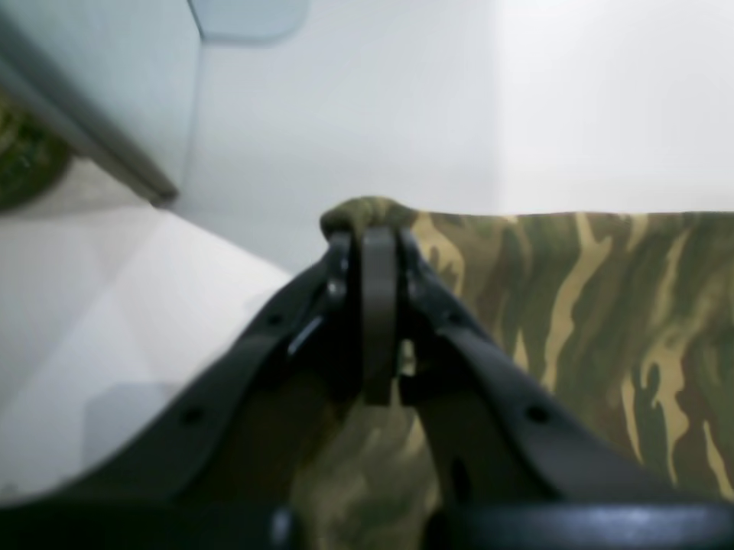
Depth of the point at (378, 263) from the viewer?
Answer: Approx. 10.2 cm.
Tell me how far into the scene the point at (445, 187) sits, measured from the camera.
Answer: Approx. 22.8 cm.
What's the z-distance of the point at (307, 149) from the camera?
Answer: Approx. 23.4 cm.
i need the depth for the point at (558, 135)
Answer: Approx. 23.2 cm.
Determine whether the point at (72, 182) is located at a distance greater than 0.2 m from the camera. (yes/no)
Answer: Yes.
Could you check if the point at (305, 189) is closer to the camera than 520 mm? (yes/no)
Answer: Yes.
